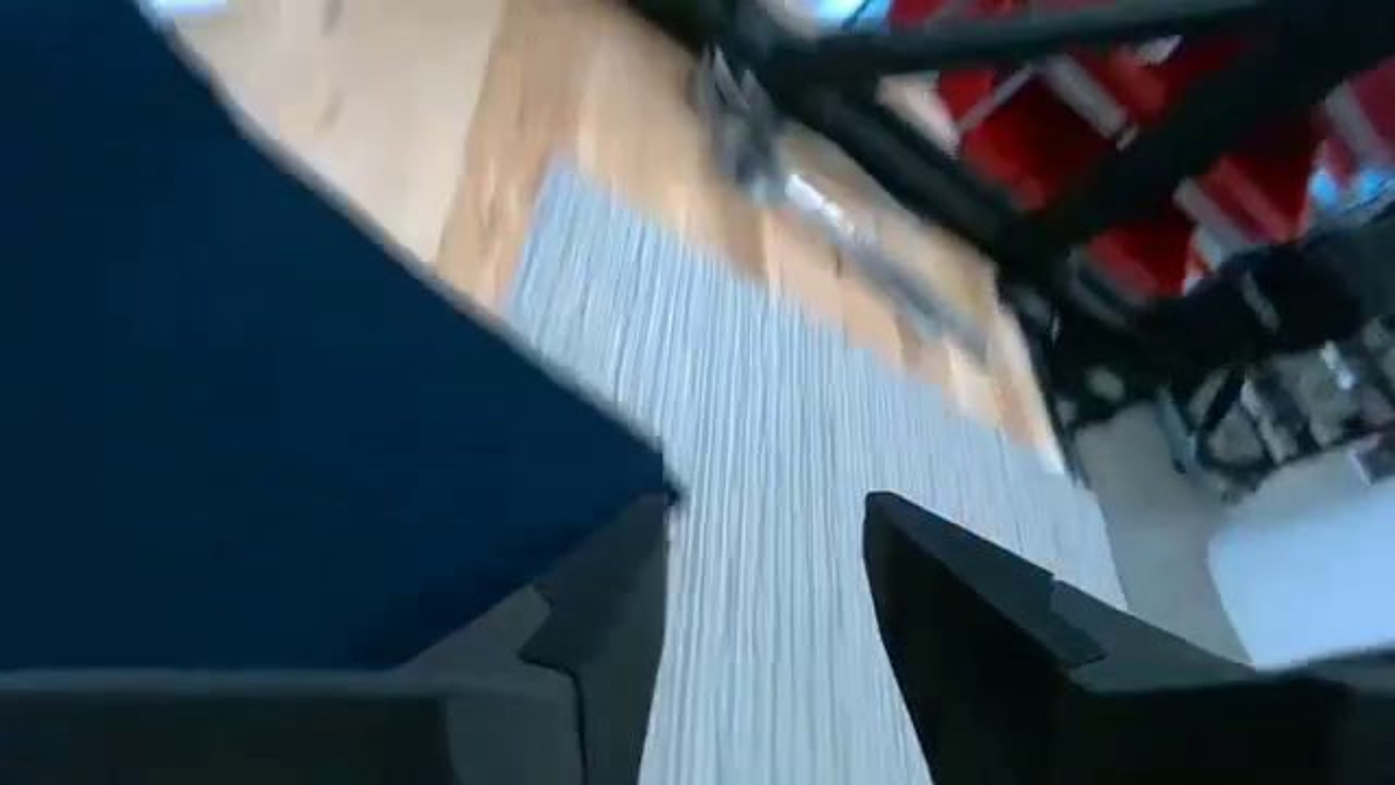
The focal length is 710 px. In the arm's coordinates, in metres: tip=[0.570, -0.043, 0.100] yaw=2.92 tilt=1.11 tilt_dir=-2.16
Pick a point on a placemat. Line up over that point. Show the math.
Placemat: pixel (766, 415)
Where the gripper would land: (517, 664)
Offset right in the picture: about 0.078 m
Offset up in the picture: about 0.103 m
Picture right, in the arm's axes = (cos(yaw), sin(yaw)) = (cos(2.92), sin(2.92)) = (-0.976, 0.220)
Picture up, in the arm's axes = (-sin(yaw), cos(yaw)) = (-0.220, -0.976)
Move = offset right * picture right + offset up * picture up = 0.078 * (-0.976, 0.220) + 0.103 * (-0.220, -0.976) = (-0.099, -0.083) m
Target = tip + move = (0.570, -0.043) + (-0.099, -0.083) = (0.471, -0.126) m
Length of the move = sqrt((-0.099)^2 + (-0.083)^2) = 0.129 m
Lined up already (within 0.02 m)? 0.129 >= 0.02, so no
